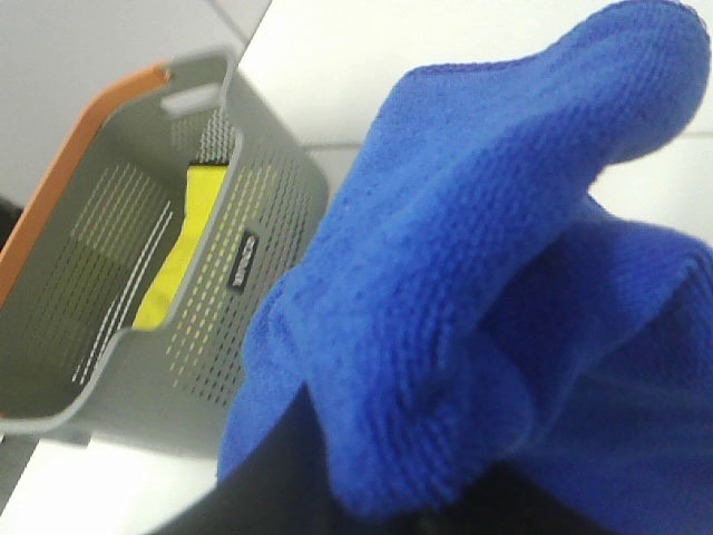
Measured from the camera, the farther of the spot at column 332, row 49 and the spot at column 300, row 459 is the spot at column 332, row 49.
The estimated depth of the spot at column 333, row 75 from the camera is 0.64 m.
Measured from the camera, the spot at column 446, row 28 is 0.58 m away.
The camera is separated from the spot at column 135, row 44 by 0.72 m.
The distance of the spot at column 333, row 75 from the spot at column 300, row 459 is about 0.61 m.
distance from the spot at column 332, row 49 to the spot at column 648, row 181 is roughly 0.40 m
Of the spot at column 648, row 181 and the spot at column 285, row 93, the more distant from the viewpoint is the spot at column 285, row 93.
